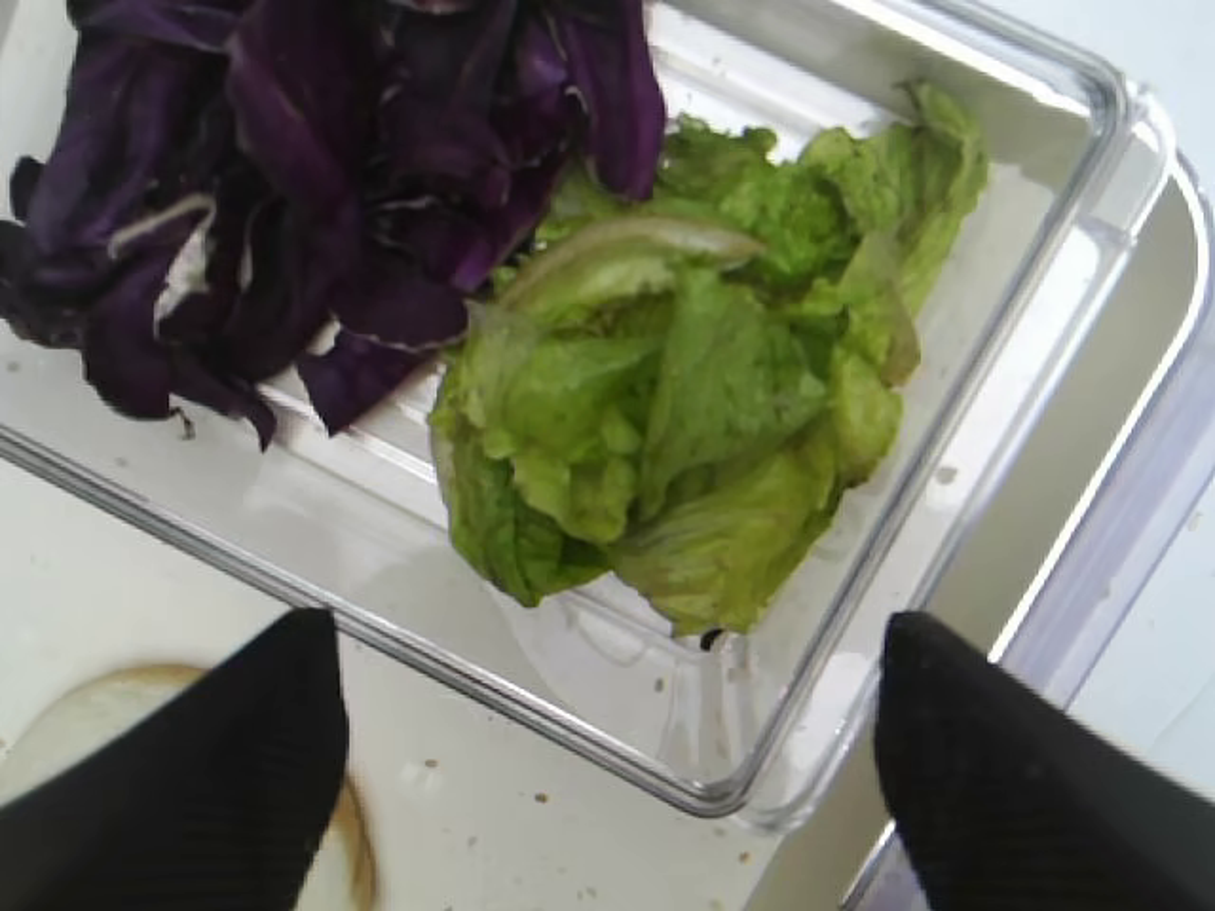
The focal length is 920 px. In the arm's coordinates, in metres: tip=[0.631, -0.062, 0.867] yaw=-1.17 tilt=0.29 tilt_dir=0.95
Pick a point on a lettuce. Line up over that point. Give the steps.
Lettuce: at (686, 420)
Spot straight below the gripper: (661, 545)
Error right in the picture ≈ 0.005 m
Error up in the picture ≈ 0.028 m
Picture right, in the arm's axes = (cos(yaw), sin(yaw)) = (cos(-1.17), sin(-1.17)) = (0.390, -0.921)
Picture up, in the arm's axes = (-sin(yaw), cos(yaw)) = (0.921, 0.390)
Move = error right · picture right + error up · picture up = 0.005 · (0.390, -0.921) + 0.028 · (0.921, 0.390) = (0.028, 0.006) m
Target = tip + move = (0.631, -0.062) + (0.028, 0.006) = (0.659, -0.056) m
Length of the move = √(0.028² + 0.006²) = 0.029 m
Lined up already (within 0.02 m)? 0.029 ≥ 0.02, so no
